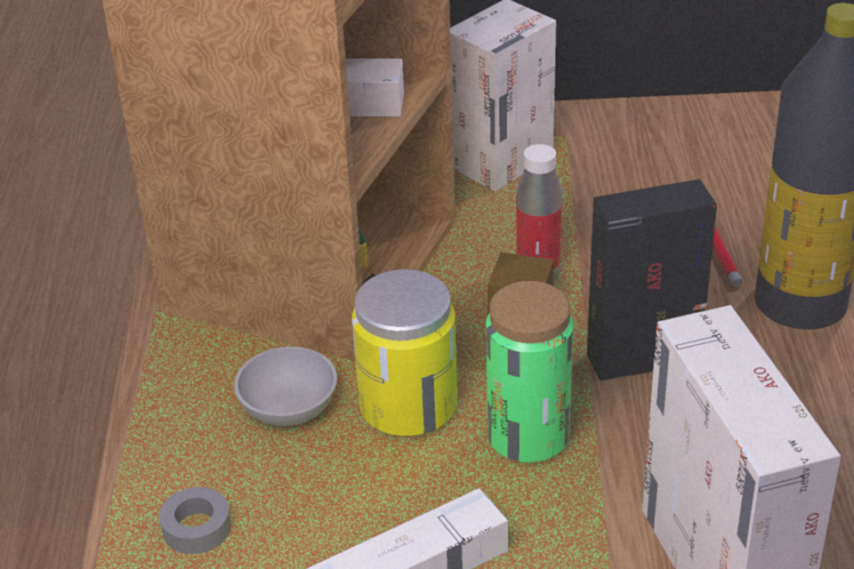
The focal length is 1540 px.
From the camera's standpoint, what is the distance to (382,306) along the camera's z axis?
129.2 centimetres

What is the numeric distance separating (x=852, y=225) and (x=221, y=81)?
22.51 inches

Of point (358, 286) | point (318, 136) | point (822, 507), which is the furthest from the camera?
point (358, 286)

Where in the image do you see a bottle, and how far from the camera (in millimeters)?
(812, 187), 1345 millimeters

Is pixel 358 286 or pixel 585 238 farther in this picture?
pixel 585 238

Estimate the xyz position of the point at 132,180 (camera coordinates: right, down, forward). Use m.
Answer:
(-0.574, -0.204, 3.007)

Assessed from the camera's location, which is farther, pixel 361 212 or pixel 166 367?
pixel 361 212

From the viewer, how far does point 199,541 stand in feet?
4.078

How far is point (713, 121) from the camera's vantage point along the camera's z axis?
5.661 ft

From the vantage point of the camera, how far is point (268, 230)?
1.370 meters

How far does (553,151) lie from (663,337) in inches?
13.56

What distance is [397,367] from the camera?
1.292 metres

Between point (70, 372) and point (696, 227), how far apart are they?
1522 mm

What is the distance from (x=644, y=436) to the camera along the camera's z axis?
134.0 cm

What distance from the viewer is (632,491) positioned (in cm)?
129.0

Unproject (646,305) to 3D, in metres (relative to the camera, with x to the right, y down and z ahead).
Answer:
(0.192, 0.018, 1.350)

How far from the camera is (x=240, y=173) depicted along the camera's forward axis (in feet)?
4.398

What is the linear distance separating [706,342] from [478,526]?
0.239 meters
